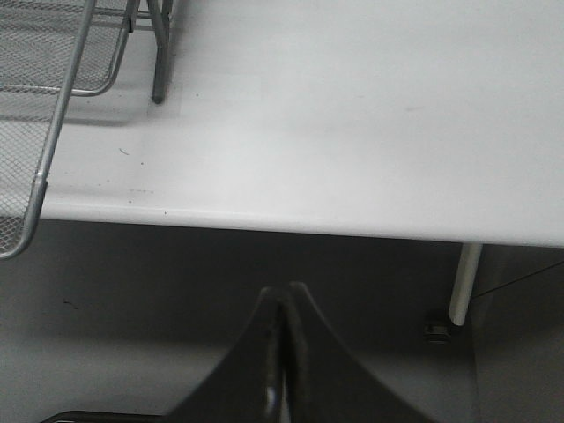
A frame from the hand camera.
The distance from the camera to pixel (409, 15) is 0.466 metres.
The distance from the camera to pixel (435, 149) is 0.406 metres.
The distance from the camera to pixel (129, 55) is 0.434 metres.
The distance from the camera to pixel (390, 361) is 0.980 metres.
